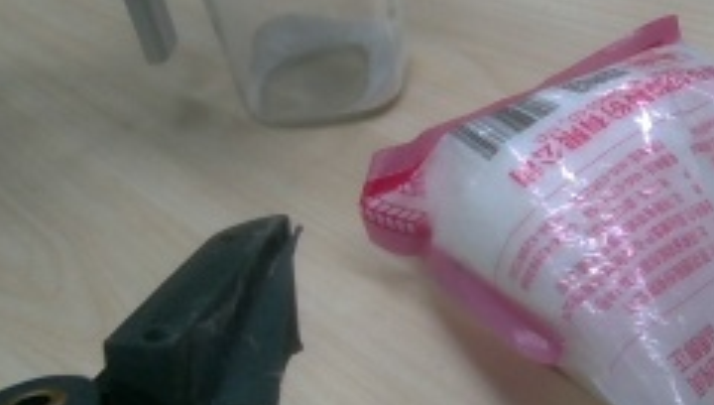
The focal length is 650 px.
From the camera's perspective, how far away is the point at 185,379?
0.221ft

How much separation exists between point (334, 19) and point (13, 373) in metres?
0.161

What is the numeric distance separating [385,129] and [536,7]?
12.3 centimetres

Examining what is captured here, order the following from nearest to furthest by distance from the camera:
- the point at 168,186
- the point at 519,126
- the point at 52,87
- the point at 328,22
1. the point at 519,126
2. the point at 328,22
3. the point at 168,186
4. the point at 52,87

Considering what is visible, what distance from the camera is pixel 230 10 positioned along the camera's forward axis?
262 mm

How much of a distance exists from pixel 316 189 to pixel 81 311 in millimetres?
91

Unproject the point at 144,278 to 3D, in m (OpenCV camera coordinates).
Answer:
(-0.073, 0.027, 0.241)

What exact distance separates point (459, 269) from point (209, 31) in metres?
0.250

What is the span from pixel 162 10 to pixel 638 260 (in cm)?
23.0

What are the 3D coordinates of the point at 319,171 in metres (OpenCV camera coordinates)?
(-0.014, -0.013, 0.267)

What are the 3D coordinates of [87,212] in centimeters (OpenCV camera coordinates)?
(-10.5, 0.4, 27.5)

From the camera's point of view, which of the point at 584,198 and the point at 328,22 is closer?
the point at 584,198

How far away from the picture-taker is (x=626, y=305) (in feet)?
0.455

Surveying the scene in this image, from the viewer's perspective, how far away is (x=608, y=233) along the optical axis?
150 mm

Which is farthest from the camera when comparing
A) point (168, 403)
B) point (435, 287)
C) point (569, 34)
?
point (569, 34)

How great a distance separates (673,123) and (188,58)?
0.862 ft

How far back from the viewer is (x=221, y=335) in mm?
75

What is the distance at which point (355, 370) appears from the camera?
194 millimetres

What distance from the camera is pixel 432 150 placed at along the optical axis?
0.662 ft

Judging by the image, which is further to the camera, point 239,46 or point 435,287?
point 239,46

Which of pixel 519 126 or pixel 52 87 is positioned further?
pixel 52 87

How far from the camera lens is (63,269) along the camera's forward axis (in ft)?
0.829

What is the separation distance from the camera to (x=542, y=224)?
0.160 meters
